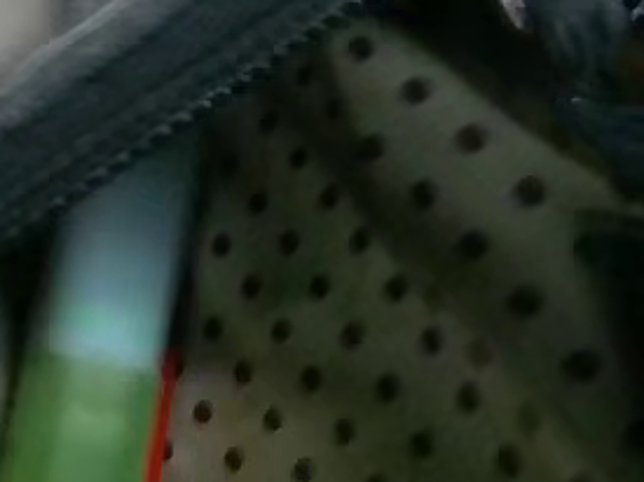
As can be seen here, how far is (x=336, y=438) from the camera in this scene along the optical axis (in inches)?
3.87

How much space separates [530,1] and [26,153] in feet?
0.117

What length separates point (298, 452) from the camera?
0.100 m

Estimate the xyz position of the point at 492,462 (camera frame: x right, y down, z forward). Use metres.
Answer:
(0.015, 0.020, 0.090)

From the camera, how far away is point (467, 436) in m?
0.091

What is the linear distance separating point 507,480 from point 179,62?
5.2cm

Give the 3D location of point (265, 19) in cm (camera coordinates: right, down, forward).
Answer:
(-0.4, -1.4, 5.9)

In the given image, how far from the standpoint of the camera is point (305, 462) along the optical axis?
10.1 cm

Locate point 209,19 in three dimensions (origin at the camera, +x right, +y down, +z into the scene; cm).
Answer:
(-0.7, -1.4, 5.8)

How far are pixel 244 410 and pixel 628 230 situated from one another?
0.152ft

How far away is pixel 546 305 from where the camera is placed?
0.279 ft

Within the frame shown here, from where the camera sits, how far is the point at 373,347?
0.315ft

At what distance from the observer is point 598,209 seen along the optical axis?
8.1 cm

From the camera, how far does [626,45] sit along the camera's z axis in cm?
6.4

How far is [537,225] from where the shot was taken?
0.084 meters
